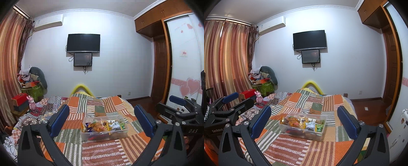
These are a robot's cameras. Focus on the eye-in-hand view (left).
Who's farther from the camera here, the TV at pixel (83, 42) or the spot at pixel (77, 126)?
The TV at pixel (83, 42)
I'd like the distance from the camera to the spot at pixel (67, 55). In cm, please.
Approximately 152.7 cm
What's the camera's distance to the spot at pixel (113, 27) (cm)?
Approximately 161.5 cm
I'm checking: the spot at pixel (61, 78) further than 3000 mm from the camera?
No
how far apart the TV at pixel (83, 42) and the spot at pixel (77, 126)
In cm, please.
Approximately 155.4 cm
